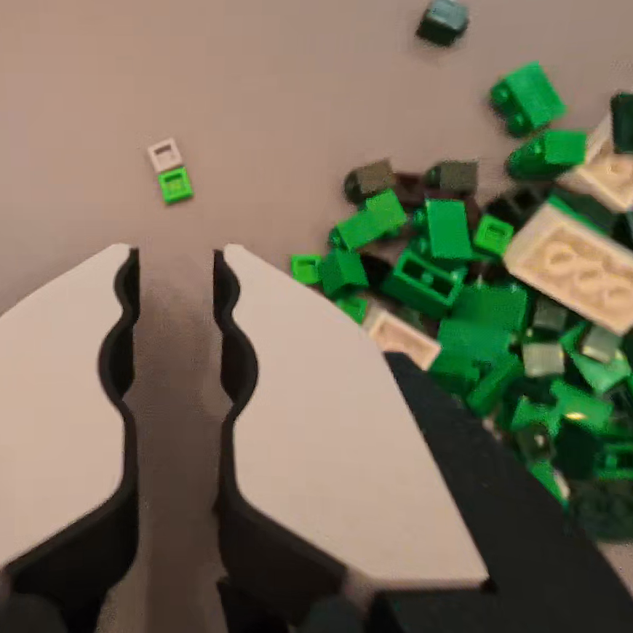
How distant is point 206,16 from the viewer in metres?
0.161

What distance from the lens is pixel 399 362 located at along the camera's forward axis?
9.9cm

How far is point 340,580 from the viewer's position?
0.223 feet

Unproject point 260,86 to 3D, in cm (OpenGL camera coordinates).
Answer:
(-1.7, 6.5, -16.4)

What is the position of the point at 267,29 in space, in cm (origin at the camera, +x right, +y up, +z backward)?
(-1.5, 8.2, -16.5)

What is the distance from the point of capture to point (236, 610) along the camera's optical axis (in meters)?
0.156

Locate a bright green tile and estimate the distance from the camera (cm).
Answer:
(176,186), 15.6 cm

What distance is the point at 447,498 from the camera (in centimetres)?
7.8

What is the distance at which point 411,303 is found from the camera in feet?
0.524

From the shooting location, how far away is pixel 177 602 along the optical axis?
6.01 inches

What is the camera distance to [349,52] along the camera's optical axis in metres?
0.170
